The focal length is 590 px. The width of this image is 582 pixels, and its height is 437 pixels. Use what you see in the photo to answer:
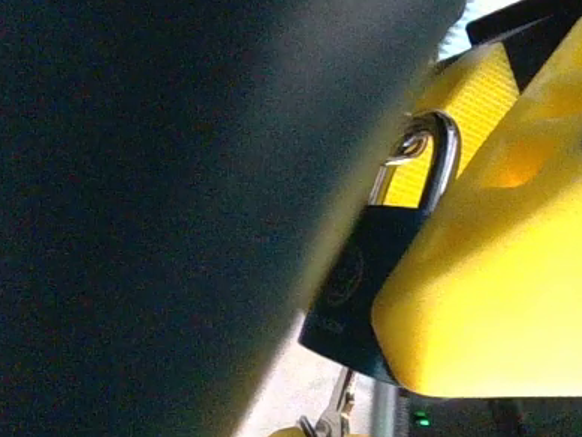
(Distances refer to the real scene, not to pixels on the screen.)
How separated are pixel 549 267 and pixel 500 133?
0.020 m

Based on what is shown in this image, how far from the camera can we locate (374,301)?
0.271 feet

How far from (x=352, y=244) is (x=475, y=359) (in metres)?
0.026

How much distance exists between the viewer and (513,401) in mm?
378

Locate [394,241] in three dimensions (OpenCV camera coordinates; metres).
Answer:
(0.015, 0.004, 0.087)

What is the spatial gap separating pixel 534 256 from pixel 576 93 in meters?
0.023

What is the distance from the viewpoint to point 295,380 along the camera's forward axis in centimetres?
30.9

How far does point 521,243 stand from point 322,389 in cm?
27.5

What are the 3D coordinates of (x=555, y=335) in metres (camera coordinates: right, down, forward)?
(0.035, 0.016, 0.076)

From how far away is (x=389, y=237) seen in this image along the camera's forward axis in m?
0.088

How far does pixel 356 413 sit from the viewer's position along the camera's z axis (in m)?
0.358

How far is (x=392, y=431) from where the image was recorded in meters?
0.401

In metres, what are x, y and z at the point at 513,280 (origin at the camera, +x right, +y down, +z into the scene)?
(0.029, 0.008, 0.075)

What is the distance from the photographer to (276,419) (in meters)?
0.276

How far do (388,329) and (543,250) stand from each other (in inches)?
0.93

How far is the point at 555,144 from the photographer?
0.242 ft

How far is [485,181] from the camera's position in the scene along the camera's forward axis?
3.05 inches
